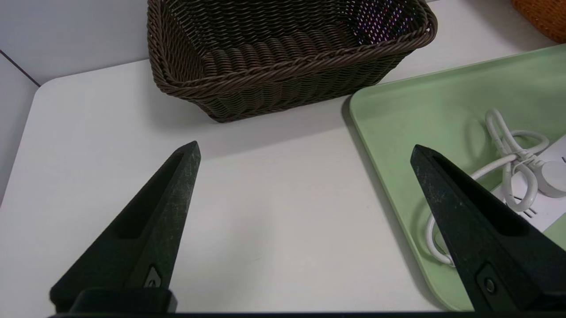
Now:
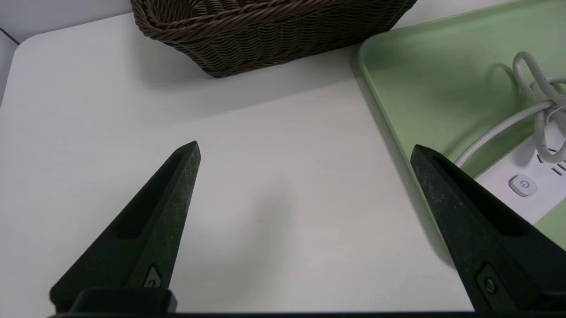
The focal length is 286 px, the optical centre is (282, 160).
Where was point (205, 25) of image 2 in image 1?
[216, 85]
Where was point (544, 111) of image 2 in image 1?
[511, 163]
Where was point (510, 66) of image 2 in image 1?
[483, 119]
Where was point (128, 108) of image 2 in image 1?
[138, 149]
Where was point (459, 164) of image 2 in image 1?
hidden
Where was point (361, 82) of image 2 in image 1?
[351, 131]
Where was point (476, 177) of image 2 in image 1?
hidden
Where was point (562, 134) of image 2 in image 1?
[526, 184]
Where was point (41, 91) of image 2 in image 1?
[57, 131]
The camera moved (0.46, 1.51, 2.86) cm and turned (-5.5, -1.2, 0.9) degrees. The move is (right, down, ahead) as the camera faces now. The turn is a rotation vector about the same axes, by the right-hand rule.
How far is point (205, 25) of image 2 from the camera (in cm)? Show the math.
Match in image 1: (216, 85)
Lens distortion: small
Without the rotation = (216, 85) rotated by (5.5, 1.2, -0.9) degrees = (219, 56)
Parallax in y = 56 - 25 = 31 px
Pixels from centre = 56 - 160 = -104 px
Depth = (focal length × move down - pixels from centre × move ahead) / parallax = (286 × 1.51 - (-104) × 2.86) / 31 = (431.86 - (-297.44)) / 31 = 729.3 / 31 = 23.5 cm
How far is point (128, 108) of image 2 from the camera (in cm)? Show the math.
Match in image 1: (138, 149)
Lens distortion: small
Without the rotation = (138, 149) rotated by (5.5, 1.2, -0.9) degrees = (144, 124)
Parallax in x = 144 - 128 = 16 px
Pixels from centre = 144 - 282 = -138 px
Depth = (focal length × move right - pixels from centre × move ahead) / parallax = (286 × 0.46 - (-138) × 2.86) / 16 = (131.56 - (-394.68)) / 16 = 526.24 / 16 = 32.9 cm
